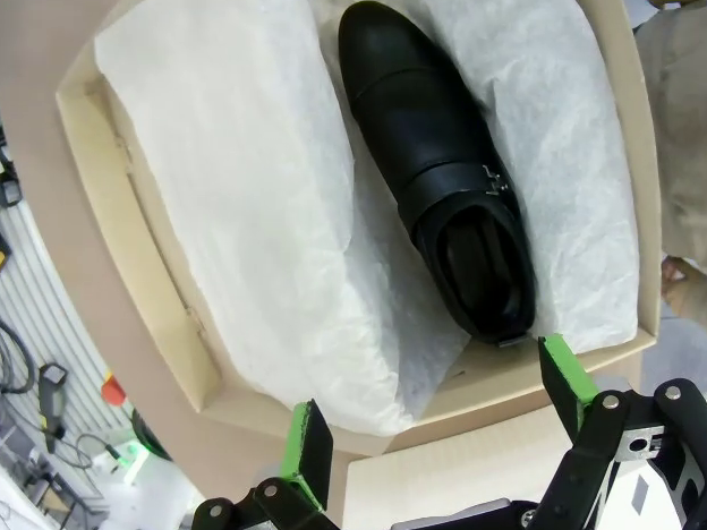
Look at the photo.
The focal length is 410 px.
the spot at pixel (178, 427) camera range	17.4 in
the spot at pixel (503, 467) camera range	10.9 in
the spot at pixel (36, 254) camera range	18.5 in
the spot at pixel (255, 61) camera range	8.4 in
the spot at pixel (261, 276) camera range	11.1 in
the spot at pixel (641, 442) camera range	3.4 in
